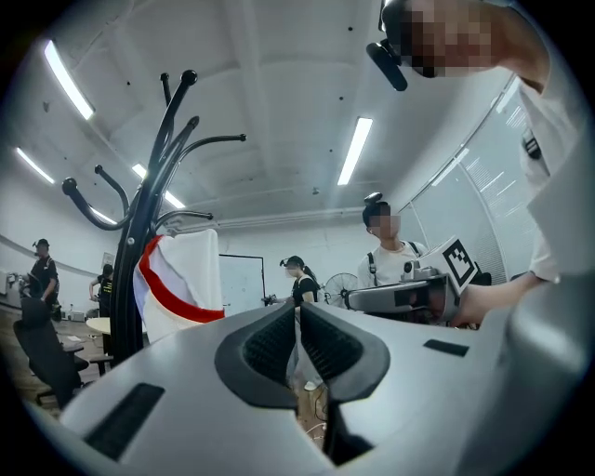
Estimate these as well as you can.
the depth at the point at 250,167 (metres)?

2.888 m

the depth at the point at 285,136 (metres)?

2.363 m

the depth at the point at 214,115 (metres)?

1.678 m

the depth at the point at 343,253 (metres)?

3.385 m

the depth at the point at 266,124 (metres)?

2.069 m

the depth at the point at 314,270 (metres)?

3.201 m

